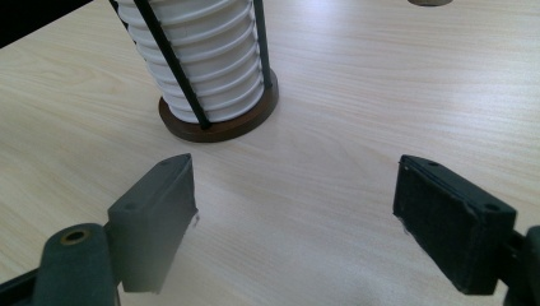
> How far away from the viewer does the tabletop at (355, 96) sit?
23.0 centimetres
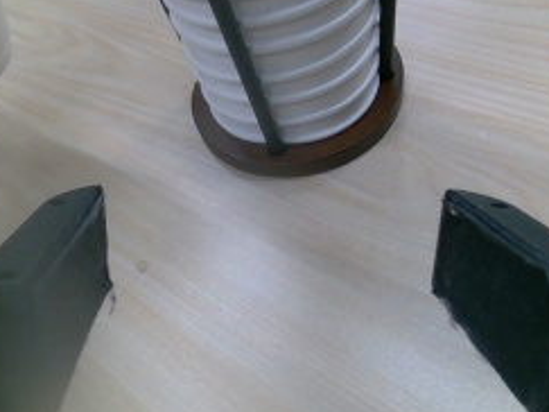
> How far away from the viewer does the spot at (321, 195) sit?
22.0 centimetres
